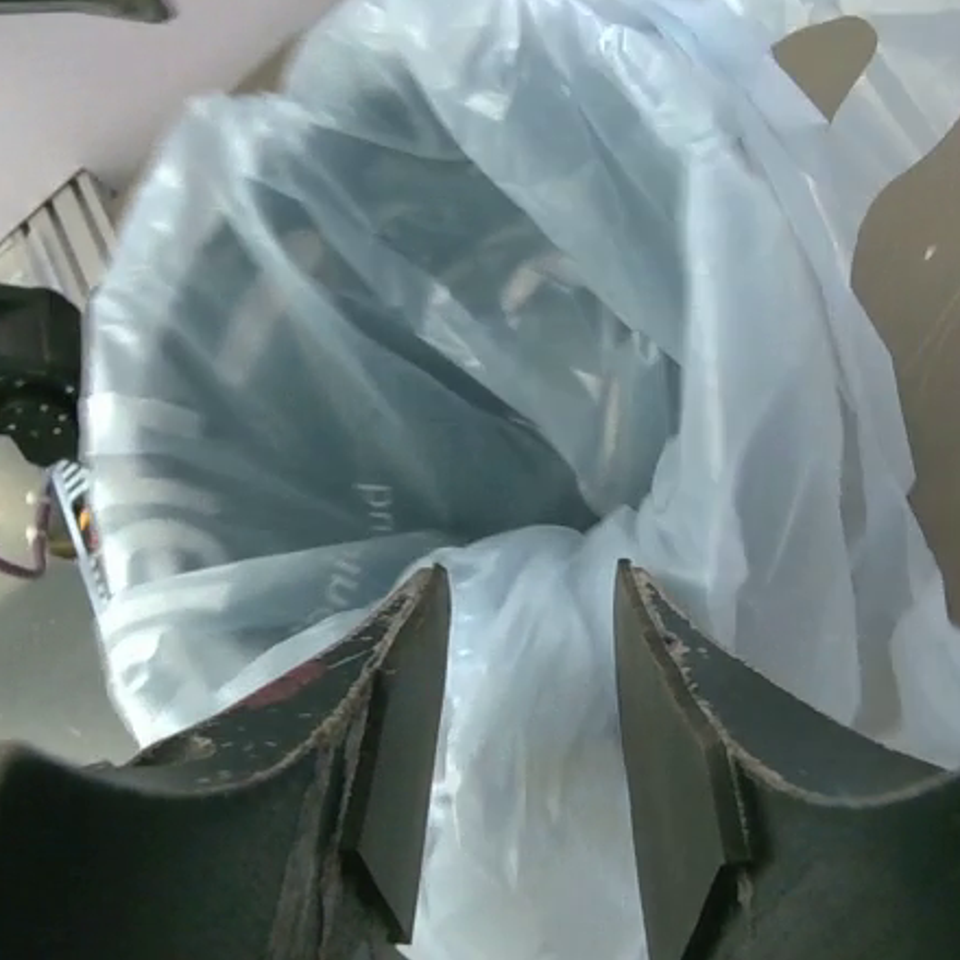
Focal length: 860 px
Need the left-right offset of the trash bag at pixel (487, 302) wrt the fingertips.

1.9 cm to the left

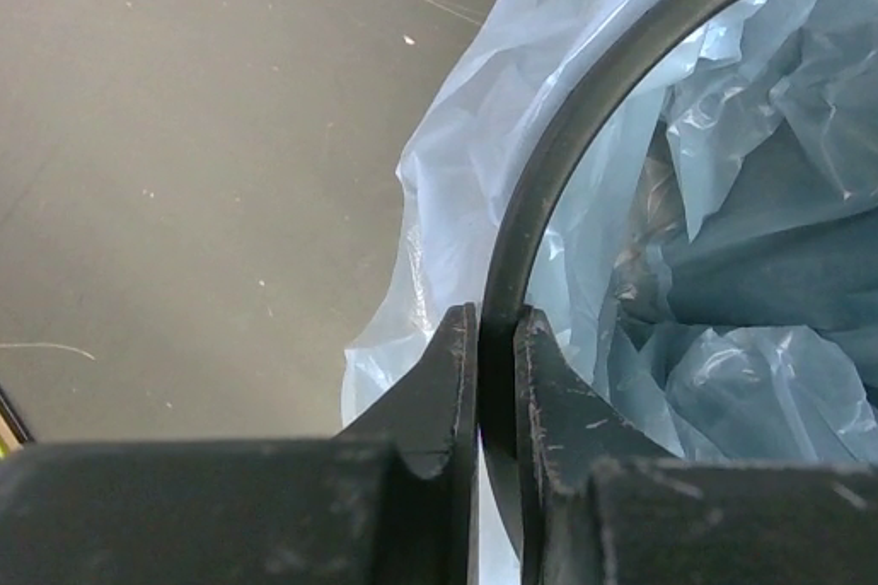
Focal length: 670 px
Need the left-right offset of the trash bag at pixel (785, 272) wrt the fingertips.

12.5 cm to the right

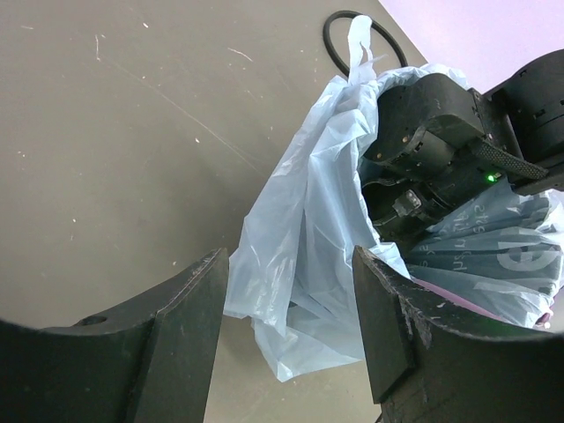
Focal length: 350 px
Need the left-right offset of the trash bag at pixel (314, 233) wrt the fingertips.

1.6 cm to the right

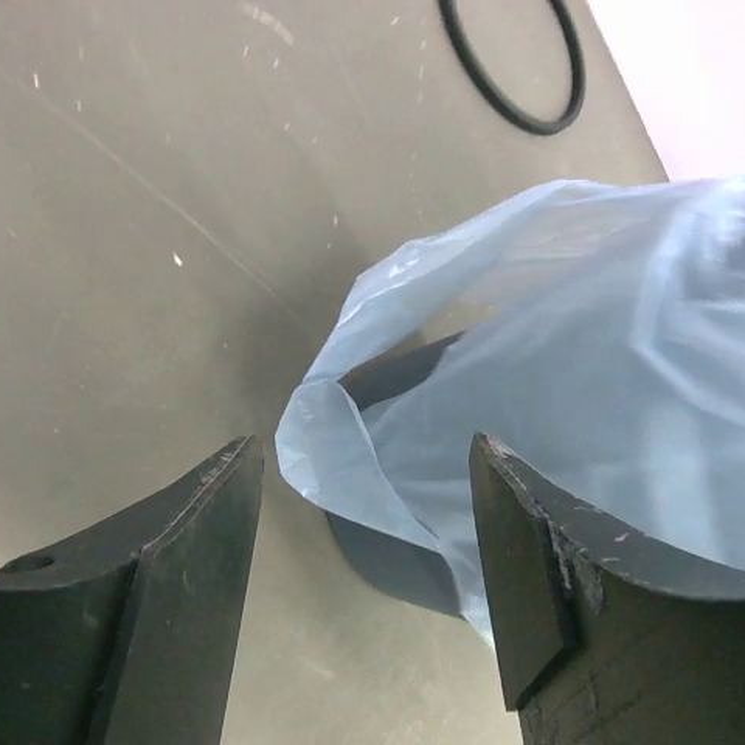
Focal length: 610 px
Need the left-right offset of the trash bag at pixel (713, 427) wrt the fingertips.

11.2 cm to the right

